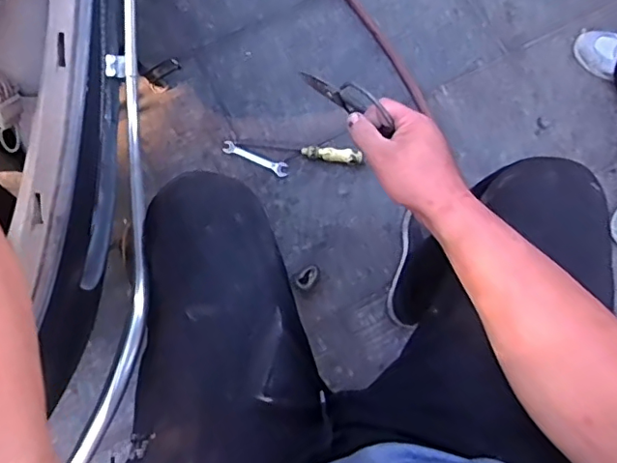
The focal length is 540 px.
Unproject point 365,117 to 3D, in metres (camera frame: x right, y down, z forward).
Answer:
(0.057, -0.121, 0.568)

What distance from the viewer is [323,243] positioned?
42.74 inches

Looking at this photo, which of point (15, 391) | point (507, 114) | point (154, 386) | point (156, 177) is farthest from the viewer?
point (507, 114)

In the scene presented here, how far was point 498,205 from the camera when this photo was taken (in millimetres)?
592

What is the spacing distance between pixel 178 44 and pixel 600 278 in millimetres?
862

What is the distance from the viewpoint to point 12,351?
253mm

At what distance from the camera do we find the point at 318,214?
109.1 centimetres

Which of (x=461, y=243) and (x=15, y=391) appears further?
(x=461, y=243)

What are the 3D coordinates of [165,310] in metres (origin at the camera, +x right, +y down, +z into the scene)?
(-0.137, 0.074, 0.509)

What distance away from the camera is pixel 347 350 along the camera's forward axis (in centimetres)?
106.3

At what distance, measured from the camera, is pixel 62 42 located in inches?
13.15

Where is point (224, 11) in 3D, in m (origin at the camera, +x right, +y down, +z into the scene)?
(-0.182, -0.481, 1.113)

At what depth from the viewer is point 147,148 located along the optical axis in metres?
1.04

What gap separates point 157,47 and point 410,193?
2.388 ft

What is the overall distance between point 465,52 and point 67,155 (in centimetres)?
103.2

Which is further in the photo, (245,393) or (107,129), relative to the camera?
(107,129)

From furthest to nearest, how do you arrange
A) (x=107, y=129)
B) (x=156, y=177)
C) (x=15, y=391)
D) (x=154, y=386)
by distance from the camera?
(x=156, y=177), (x=107, y=129), (x=154, y=386), (x=15, y=391)

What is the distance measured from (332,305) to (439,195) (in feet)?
1.89

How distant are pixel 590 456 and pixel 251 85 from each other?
0.86 m

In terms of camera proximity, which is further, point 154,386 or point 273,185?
point 273,185

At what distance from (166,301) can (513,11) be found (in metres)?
1.11

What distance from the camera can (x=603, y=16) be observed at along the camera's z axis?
1306mm

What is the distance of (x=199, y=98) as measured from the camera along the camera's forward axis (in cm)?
107.7
